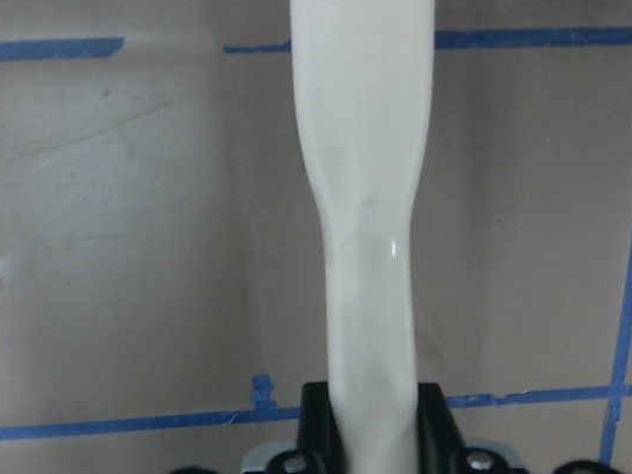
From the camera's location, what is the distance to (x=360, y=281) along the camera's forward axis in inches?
5.55

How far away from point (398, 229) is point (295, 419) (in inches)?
10.21

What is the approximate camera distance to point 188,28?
11.35 inches

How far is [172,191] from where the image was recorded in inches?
12.42

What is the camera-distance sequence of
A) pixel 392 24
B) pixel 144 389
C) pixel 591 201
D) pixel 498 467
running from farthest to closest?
1. pixel 144 389
2. pixel 591 201
3. pixel 392 24
4. pixel 498 467

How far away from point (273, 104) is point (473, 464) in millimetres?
232

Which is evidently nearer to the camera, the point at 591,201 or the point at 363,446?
the point at 363,446

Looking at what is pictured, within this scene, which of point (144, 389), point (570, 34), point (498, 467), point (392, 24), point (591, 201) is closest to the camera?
point (498, 467)

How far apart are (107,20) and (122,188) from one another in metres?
0.090

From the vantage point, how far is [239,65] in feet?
0.969

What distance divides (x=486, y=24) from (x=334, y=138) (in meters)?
0.200

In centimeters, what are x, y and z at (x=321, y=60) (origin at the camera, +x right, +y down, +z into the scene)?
(0.2, -4.5, 13.9)

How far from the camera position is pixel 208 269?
332mm

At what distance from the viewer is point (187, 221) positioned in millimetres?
321

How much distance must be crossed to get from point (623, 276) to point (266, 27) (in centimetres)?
27.0

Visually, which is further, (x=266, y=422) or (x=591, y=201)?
(x=266, y=422)

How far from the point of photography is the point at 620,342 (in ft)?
1.195

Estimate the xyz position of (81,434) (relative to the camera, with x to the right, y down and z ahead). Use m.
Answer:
(-0.153, 0.129, 0.363)

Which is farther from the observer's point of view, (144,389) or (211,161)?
(144,389)

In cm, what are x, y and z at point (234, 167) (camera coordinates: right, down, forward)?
(-4.7, -4.0, 31.3)

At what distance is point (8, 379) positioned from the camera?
0.348m

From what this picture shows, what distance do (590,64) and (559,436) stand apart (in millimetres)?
254

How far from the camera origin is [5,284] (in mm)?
328
